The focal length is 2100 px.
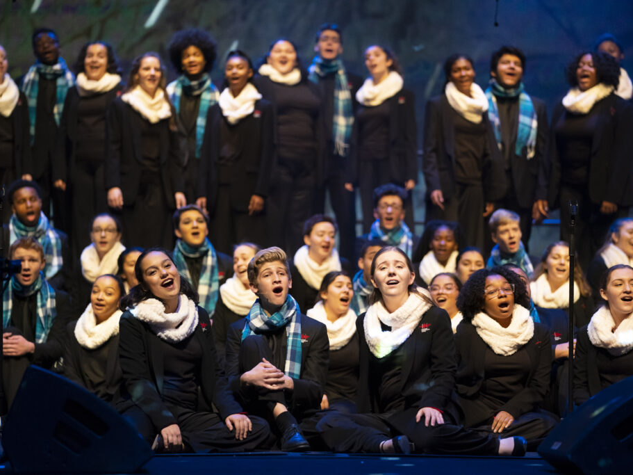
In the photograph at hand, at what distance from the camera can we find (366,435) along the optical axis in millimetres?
9891

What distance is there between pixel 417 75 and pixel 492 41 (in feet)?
2.41

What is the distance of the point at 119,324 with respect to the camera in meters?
10.5

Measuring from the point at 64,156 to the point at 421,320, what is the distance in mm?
5387

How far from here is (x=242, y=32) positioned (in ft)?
61.8

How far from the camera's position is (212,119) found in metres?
14.7

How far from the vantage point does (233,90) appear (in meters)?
14.7

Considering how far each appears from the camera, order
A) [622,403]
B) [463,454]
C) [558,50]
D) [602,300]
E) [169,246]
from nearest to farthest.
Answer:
[622,403]
[463,454]
[602,300]
[169,246]
[558,50]

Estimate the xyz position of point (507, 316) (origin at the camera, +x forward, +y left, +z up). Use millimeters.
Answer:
(11000, -1003, -412)

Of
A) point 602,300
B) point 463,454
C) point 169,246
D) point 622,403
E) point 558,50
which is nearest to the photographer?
point 622,403

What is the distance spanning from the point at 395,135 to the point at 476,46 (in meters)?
3.71

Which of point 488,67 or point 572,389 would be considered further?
point 488,67

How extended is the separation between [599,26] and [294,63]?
429 centimetres

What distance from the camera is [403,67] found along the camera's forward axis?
18.7m

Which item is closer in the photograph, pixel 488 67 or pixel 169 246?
pixel 169 246

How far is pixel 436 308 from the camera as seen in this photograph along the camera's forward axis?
10500 millimetres

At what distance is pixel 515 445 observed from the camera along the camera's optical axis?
9813 mm

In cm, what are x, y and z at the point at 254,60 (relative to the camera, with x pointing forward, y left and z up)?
(1875, 55, 158)

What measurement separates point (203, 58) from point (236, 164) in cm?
84

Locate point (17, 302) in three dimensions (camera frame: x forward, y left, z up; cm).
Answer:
(1264, 180, -39)

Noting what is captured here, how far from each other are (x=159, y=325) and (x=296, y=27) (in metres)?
8.76

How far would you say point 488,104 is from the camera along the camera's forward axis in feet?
49.2

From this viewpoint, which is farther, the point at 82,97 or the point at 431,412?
the point at 82,97
